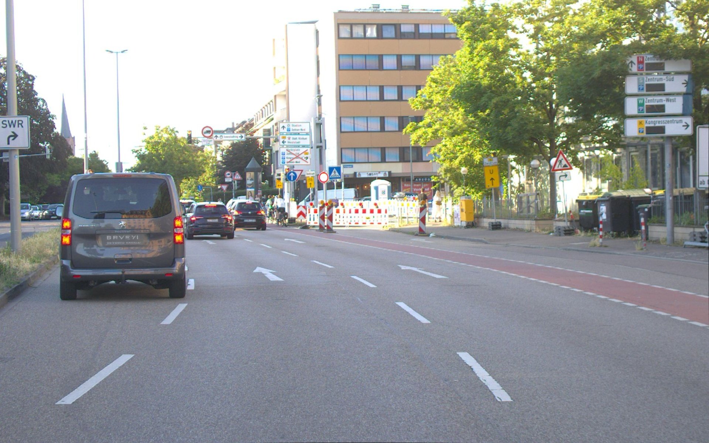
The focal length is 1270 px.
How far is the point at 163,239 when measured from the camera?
18024 millimetres

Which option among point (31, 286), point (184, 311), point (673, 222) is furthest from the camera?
point (673, 222)

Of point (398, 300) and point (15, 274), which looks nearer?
point (398, 300)

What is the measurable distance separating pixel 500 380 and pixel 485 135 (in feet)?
153

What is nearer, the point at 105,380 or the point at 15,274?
the point at 105,380

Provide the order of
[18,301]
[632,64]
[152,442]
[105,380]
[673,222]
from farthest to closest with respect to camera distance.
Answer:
1. [673,222]
2. [632,64]
3. [18,301]
4. [105,380]
5. [152,442]

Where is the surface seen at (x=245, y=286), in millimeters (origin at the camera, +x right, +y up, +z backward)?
(-1802, -1168, -21339)

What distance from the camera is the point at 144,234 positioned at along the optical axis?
1795 centimetres

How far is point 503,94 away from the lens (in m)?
48.3

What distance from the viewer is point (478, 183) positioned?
62.8 metres

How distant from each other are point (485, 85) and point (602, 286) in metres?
29.4

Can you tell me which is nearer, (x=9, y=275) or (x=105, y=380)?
(x=105, y=380)

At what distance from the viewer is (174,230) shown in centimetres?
1805

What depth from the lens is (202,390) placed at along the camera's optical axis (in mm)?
10039

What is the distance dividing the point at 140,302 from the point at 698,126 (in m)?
20.6

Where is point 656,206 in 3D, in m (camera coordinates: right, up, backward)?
(8.97, 0.30, -37.37)

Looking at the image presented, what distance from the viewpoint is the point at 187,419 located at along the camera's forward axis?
868 centimetres

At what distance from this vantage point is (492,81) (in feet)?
161

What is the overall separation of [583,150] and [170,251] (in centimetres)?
3733

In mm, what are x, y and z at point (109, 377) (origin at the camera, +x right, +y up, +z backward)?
(-2045, -1339, -10660)

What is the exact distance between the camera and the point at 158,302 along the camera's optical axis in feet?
58.7

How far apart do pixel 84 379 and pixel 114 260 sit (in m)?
7.48

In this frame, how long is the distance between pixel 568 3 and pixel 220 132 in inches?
1269
